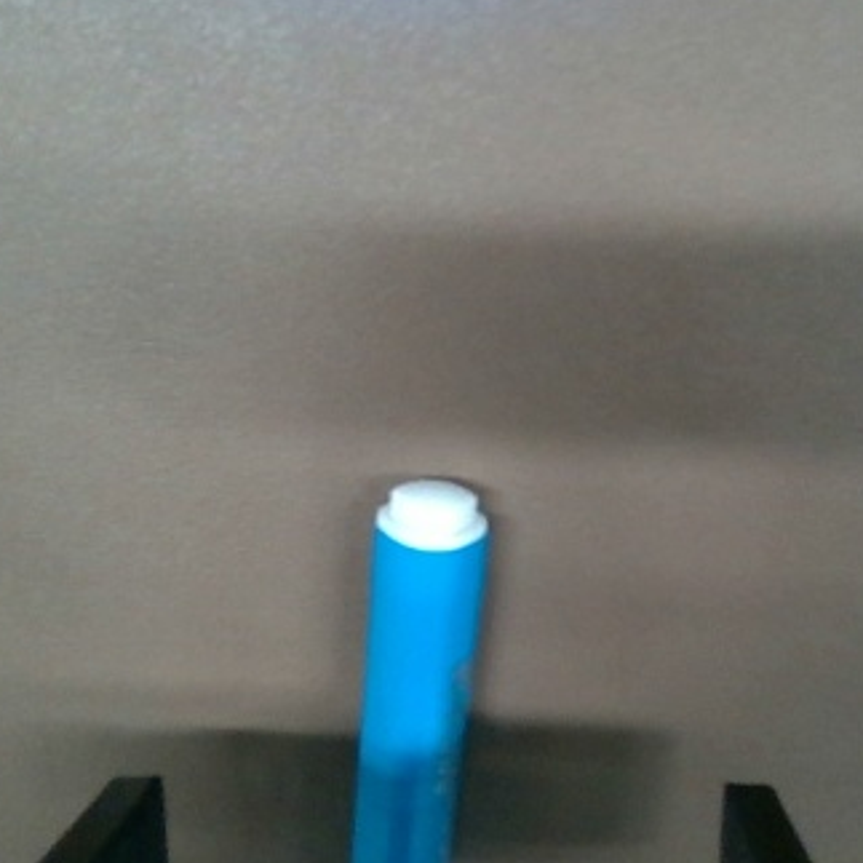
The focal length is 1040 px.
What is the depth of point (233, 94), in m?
0.134
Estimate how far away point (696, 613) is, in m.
0.154
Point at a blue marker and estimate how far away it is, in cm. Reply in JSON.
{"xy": [415, 784], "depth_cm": 15.0}
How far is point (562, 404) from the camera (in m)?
0.145
